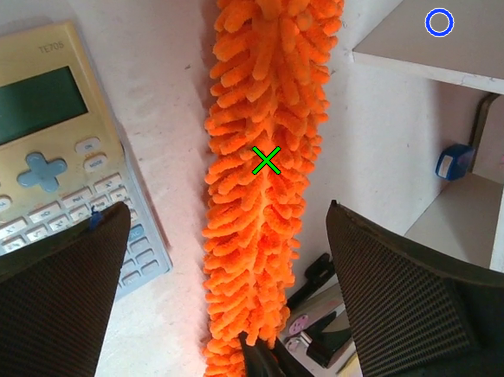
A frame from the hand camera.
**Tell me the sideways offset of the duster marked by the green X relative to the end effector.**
Right 0.021 m.

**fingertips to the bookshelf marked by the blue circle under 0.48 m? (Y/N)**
Y.

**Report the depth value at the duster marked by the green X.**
~0.184 m.

